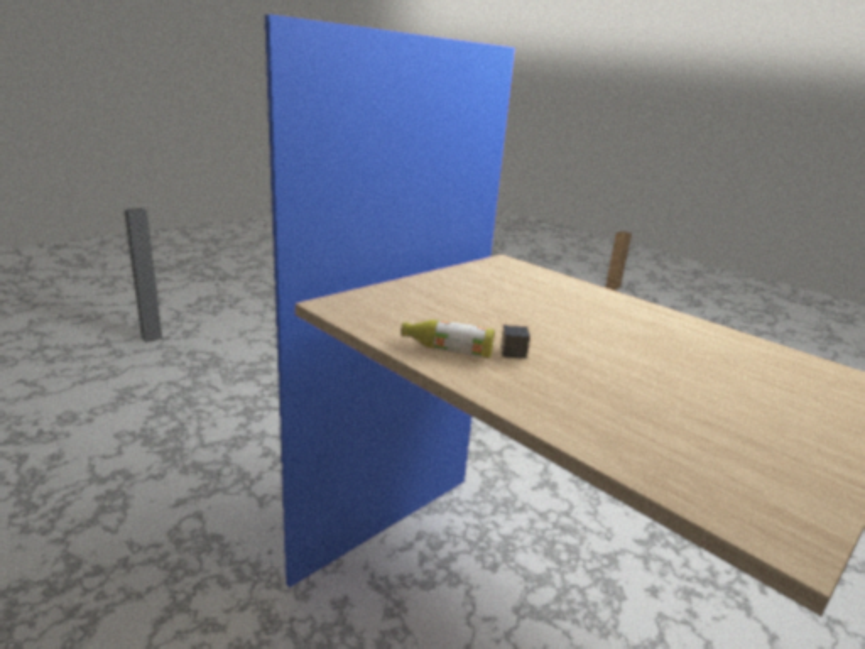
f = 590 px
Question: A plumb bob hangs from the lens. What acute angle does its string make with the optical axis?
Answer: 67°

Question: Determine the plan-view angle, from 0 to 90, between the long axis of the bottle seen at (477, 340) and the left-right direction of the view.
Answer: 14°

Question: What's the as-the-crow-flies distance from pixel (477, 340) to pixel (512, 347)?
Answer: 0.08 metres

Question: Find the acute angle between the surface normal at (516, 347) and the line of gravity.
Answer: 90°

